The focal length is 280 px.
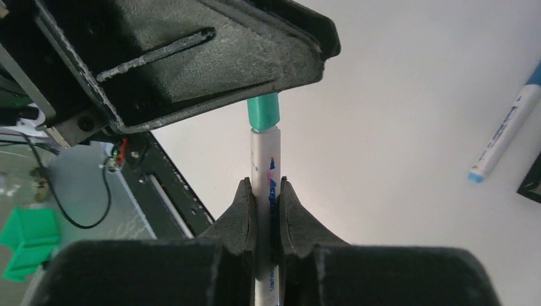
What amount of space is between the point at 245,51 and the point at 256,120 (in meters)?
0.03

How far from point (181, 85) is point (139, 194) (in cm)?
50.2

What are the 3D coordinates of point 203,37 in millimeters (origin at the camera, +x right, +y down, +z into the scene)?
(-23, -39, 92)

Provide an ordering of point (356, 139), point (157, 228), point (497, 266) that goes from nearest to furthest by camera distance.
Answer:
1. point (497, 266)
2. point (356, 139)
3. point (157, 228)

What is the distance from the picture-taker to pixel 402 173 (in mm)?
285

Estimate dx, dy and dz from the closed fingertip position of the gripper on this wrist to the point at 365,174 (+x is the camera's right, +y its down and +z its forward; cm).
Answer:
(10.5, 0.8, 15.6)

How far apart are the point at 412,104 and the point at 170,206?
1.340 feet

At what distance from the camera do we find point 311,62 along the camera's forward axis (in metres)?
0.08

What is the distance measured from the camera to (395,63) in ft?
0.98

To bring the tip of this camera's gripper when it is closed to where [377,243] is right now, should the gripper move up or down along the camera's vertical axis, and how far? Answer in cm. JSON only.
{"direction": "down", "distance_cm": 8.0}

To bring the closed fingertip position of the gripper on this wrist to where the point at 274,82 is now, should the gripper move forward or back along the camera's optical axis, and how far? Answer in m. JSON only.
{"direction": "back", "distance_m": 0.060}

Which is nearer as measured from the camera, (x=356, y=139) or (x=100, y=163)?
(x=356, y=139)

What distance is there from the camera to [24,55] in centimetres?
10.0

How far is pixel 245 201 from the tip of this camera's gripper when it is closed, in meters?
0.04

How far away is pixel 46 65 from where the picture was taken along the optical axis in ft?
0.34

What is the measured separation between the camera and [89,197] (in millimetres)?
654

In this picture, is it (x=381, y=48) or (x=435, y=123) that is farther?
(x=381, y=48)

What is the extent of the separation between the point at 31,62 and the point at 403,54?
1.017ft

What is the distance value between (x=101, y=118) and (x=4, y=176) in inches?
35.27

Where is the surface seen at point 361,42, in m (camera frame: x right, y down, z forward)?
(0.104, -0.130, 0.322)

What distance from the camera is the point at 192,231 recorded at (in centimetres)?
44.8

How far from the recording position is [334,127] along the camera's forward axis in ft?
1.09

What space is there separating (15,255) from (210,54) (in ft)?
2.91

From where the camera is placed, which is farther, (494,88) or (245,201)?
(494,88)

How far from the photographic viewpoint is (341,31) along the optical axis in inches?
13.26

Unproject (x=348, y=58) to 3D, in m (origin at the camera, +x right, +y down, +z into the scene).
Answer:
(0.091, -0.113, 0.329)

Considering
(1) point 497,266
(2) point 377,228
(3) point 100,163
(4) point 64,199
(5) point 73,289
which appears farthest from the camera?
(4) point 64,199
